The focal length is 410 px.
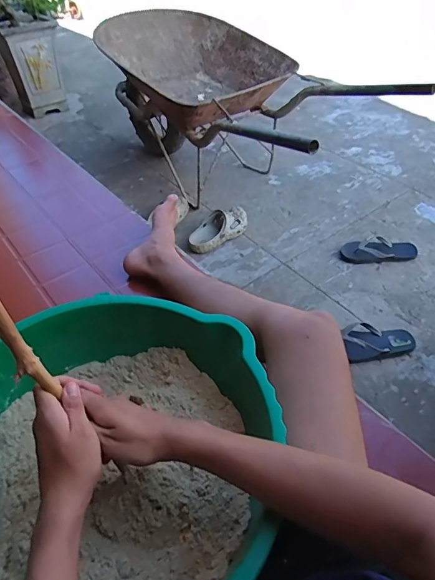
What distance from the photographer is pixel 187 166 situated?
1.992 metres

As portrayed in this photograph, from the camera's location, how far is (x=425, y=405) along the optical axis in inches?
40.34

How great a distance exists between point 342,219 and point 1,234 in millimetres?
1179

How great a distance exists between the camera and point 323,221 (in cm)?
160.3

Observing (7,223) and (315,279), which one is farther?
(315,279)

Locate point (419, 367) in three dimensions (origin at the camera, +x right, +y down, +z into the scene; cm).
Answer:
(54.2, 20.8, 110.9)

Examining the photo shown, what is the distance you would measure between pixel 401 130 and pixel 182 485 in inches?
85.40

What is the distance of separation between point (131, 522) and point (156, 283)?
1.701 feet

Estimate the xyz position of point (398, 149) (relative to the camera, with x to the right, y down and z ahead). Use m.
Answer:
(0.881, -0.684, 2.012)

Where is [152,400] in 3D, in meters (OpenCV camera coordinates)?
(-0.099, 0.169, 0.636)

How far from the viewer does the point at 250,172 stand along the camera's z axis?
1.922m

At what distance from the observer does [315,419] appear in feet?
1.728

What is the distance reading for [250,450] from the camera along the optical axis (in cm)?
42.6

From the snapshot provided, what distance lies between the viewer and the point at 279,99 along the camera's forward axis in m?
2.476

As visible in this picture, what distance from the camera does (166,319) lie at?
64.3 centimetres

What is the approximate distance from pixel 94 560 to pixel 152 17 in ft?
6.346

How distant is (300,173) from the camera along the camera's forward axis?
6.200 ft

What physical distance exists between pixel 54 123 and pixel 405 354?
7.836 ft

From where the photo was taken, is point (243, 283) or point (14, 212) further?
point (243, 283)

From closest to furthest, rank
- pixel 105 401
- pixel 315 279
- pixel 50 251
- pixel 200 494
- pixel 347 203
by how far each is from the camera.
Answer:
1. pixel 105 401
2. pixel 200 494
3. pixel 50 251
4. pixel 315 279
5. pixel 347 203

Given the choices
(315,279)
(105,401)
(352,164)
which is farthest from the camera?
(352,164)

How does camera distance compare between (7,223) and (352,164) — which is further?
(352,164)

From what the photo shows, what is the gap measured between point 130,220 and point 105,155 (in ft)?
3.606
